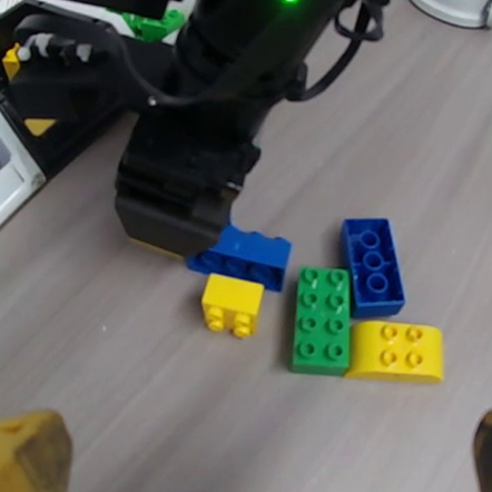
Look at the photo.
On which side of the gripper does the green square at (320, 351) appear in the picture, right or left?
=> right
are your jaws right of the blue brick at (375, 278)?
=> no
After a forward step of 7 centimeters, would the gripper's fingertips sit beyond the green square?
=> no
